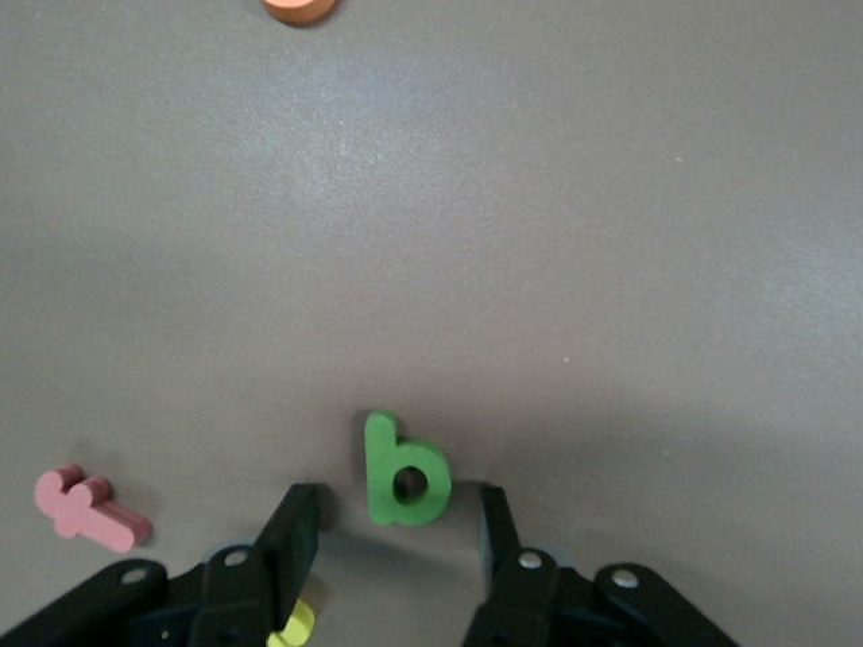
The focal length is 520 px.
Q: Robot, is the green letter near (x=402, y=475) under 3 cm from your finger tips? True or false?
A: True.
